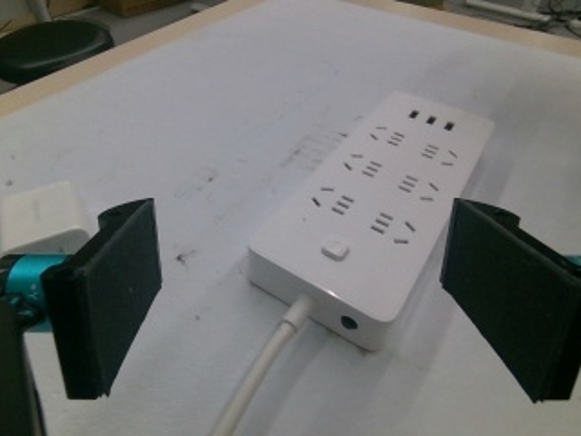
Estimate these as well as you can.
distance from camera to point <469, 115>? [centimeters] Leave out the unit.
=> 32
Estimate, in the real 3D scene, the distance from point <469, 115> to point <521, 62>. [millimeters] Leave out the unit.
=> 219
